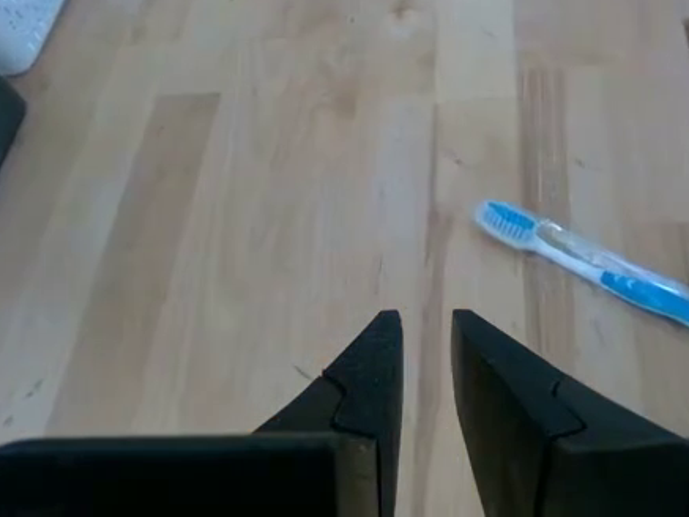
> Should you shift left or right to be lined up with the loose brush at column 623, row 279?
right
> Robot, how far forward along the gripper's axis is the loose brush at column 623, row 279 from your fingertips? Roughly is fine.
5 in
